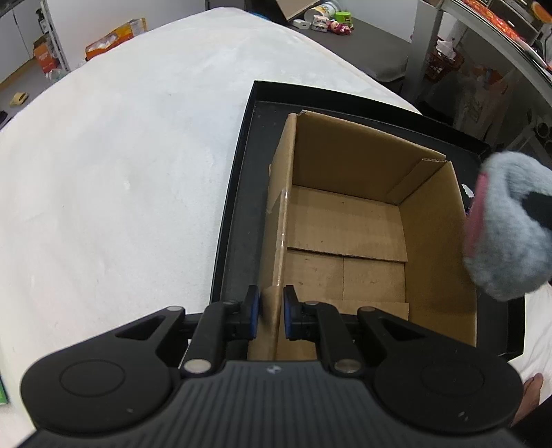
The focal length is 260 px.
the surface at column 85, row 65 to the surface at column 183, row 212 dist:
48.4 cm.
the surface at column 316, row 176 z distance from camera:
23.8 cm.
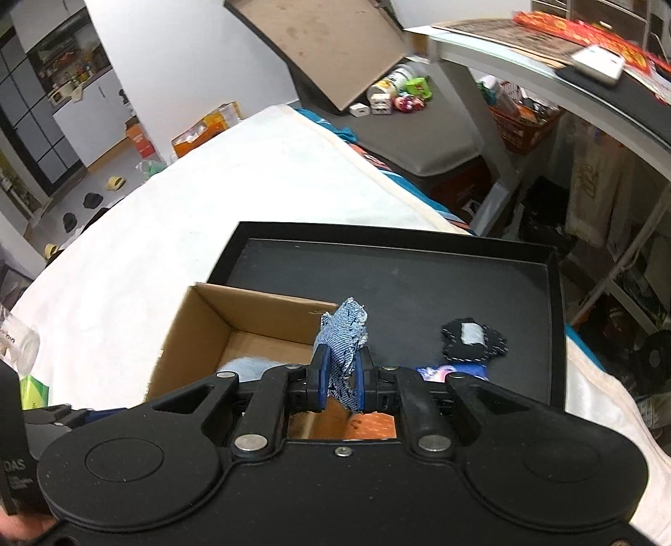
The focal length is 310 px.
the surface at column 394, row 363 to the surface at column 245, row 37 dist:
162.7 cm.
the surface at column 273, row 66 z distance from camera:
133.6 cm.
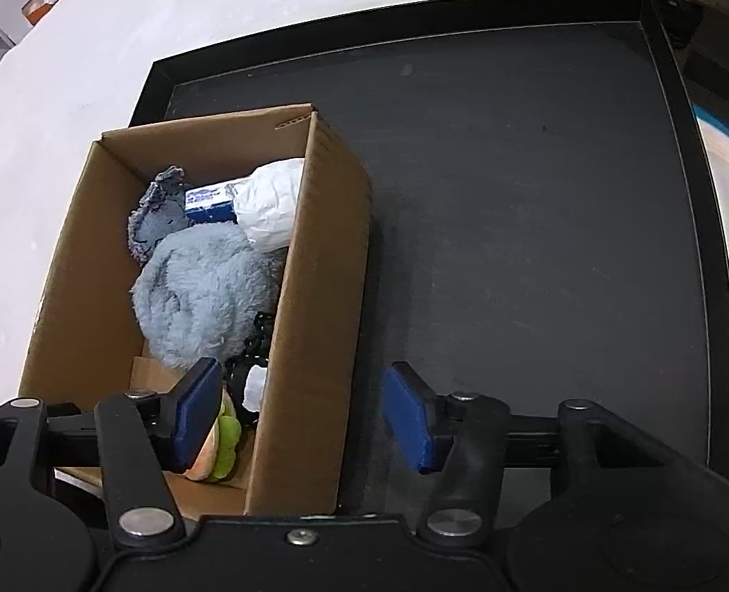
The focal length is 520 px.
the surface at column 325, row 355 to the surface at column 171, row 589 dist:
19.4 cm.
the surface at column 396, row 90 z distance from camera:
35.5 cm.
